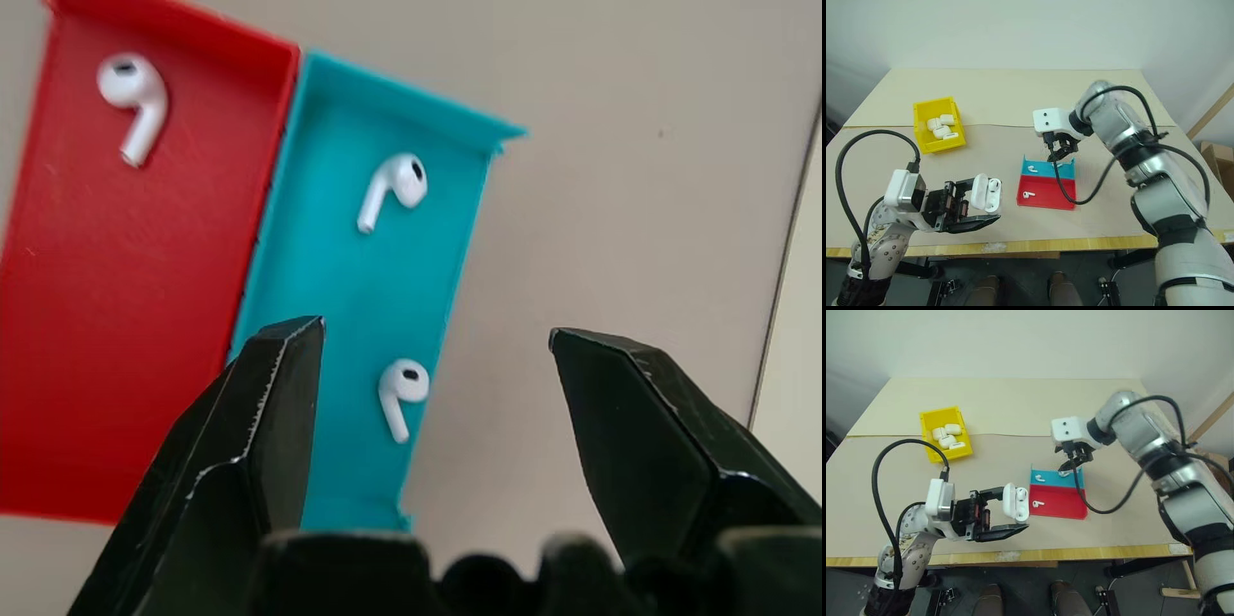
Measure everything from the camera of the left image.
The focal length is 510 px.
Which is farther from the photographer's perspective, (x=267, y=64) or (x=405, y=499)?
(x=405, y=499)

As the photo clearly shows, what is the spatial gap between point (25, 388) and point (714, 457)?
19.5 cm

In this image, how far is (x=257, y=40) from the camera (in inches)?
5.67

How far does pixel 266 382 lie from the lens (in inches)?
2.72

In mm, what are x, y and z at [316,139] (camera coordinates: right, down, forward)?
(-31, -58, 175)

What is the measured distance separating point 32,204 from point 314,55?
0.339 feet

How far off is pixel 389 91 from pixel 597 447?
4.87 inches

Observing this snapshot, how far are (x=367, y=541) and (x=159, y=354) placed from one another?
148mm

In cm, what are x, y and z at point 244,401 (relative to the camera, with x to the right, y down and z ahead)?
(-2.1, 1.2, 6.6)

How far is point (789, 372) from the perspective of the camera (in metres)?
0.248

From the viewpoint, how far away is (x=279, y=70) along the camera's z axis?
6.33 inches

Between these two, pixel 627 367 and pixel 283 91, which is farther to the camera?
pixel 283 91

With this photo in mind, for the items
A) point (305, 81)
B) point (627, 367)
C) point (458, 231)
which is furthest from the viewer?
point (458, 231)

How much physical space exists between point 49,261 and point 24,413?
52 mm

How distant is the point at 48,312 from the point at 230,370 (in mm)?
133

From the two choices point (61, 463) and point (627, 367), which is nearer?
point (627, 367)

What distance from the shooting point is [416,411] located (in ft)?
0.641

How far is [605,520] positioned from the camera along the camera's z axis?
0.083 m

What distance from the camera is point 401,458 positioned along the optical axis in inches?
7.78

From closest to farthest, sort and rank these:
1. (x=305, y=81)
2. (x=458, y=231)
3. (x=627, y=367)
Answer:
(x=627, y=367) → (x=305, y=81) → (x=458, y=231)

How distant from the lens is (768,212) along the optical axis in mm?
238

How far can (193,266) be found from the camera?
17.3cm

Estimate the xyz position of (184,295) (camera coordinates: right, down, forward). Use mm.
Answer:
(-76, -4, 174)
